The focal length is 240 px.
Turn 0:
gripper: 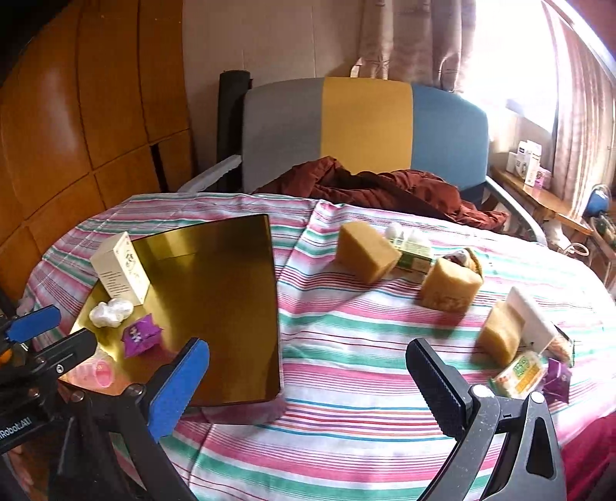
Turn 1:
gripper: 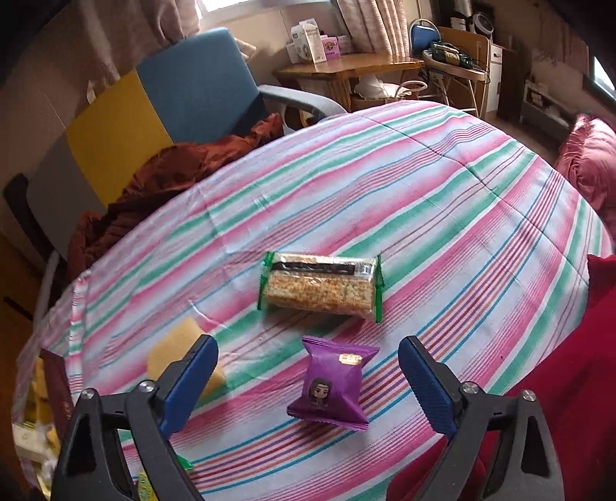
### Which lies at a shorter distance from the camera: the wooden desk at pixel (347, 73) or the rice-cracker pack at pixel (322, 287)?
the rice-cracker pack

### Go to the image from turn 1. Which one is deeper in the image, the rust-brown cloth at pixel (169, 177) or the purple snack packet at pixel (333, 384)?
the rust-brown cloth

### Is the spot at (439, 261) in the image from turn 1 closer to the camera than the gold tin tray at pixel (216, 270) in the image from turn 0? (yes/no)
yes

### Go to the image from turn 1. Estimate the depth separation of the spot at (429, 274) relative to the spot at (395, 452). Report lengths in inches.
2.8 in

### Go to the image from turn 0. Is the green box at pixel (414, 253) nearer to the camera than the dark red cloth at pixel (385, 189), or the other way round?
the green box

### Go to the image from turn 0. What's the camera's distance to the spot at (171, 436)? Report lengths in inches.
6.0 in

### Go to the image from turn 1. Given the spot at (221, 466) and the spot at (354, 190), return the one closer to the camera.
the spot at (221, 466)

